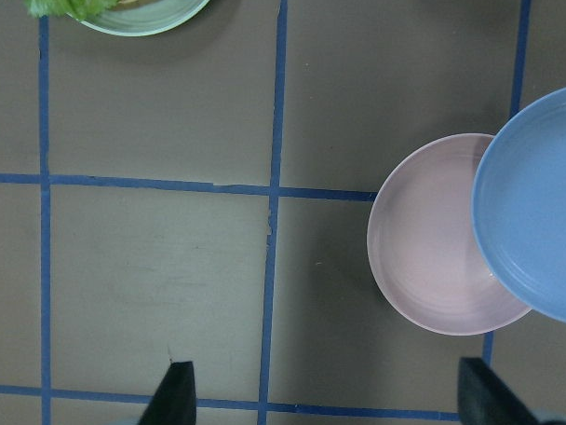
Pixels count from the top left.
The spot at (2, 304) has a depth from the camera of 0.475 m.
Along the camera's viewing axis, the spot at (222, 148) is 0.452 m out.
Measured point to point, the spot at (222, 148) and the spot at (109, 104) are 0.124 m apart.
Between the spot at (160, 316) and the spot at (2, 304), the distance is 0.174 m.
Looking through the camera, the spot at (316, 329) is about 0.471 m away.
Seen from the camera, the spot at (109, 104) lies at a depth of 0.450 m.
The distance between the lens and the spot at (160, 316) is 0.473 m.
